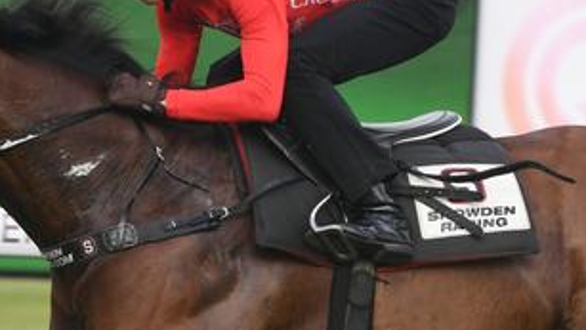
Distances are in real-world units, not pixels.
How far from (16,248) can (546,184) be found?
2.20 m

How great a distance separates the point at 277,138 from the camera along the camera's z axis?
31.0ft

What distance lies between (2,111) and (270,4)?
0.62 m

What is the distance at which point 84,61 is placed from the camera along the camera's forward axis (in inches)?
371

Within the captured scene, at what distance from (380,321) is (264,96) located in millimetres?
669

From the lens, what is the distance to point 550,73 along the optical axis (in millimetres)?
16842

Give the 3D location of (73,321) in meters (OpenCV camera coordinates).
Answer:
(-0.48, 0.34, 9.24)

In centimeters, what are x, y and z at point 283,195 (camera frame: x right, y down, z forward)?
(-2, 7, 938)

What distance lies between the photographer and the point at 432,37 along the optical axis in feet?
32.8

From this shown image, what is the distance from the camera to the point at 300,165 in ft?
31.0

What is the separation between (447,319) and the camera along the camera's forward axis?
960cm

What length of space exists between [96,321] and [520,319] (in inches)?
46.6

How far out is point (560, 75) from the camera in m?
16.8

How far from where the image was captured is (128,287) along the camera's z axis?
29.6 ft

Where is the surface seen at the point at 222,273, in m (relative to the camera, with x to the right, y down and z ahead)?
(-0.15, 0.24, 9.18)

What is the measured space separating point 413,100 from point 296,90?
23.8 ft

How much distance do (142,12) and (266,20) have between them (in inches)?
282

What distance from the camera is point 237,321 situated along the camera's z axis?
9115 mm
